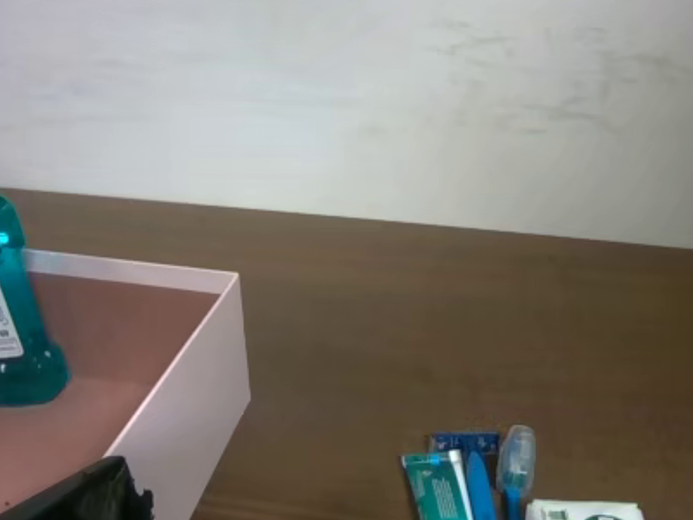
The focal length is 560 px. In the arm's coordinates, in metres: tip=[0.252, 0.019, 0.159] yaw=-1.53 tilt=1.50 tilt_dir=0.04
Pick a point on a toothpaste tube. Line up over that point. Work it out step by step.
Toothpaste tube: pixel (434, 470)
Where the gripper would land: below the picture
Offset right in the picture: about 0.026 m
Offset up in the picture: about 0.152 m
Picture right, in the arm's axes = (cos(yaw), sin(yaw)) = (cos(-1.53), sin(-1.53)) = (0.041, -0.999)
Picture up, in the arm's axes = (-sin(yaw), cos(yaw)) = (0.999, 0.041)
Move = offset right * picture right + offset up * picture up = 0.026 * (0.041, -0.999) + 0.152 * (0.999, 0.041) = (0.153, -0.020) m
Goal = tip + move = (0.252, 0.019) + (0.153, -0.020) = (0.405, -0.001) m
Distance to move = sqrt(0.153^2 + (-0.020)^2) = 0.154 m
Lined up already (within 0.02 m)? 0.154 >= 0.02, so no
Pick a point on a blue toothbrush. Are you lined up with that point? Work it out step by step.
Blue toothbrush: pixel (519, 448)
Where the gripper would land: below the picture
Offset right in the picture: about 0.072 m
Offset up in the picture: about 0.159 m
Picture right, in the arm's axes = (cos(yaw), sin(yaw)) = (cos(-1.53), sin(-1.53)) = (0.041, -0.999)
Picture up, in the arm's axes = (-sin(yaw), cos(yaw)) = (0.999, 0.041)
Move = offset right * picture right + offset up * picture up = 0.072 * (0.041, -0.999) + 0.159 * (0.999, 0.041) = (0.162, -0.065) m
Goal = tip + move = (0.252, 0.019) + (0.162, -0.065) = (0.414, -0.046) m
Distance to move = sqrt(0.162^2 + (-0.065)^2) = 0.175 m
Lined up (within 0.02 m)? 0.175 >= 0.02, so no
